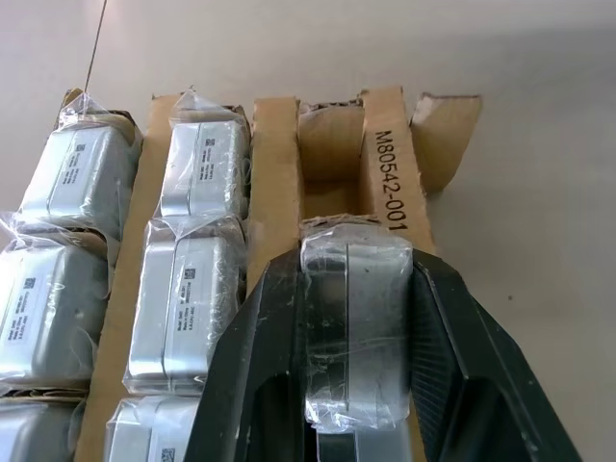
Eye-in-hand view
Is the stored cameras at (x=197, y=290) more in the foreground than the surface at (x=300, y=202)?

yes

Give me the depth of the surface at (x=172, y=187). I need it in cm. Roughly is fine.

It's roughly 12 cm from the lens.

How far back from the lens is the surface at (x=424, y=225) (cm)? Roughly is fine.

13 cm.

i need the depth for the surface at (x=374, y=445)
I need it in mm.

The camera is 88 mm from the surface at (x=374, y=445).

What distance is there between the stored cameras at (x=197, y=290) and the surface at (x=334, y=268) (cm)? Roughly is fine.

Best guess: 5 cm.

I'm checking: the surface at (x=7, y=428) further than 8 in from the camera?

no

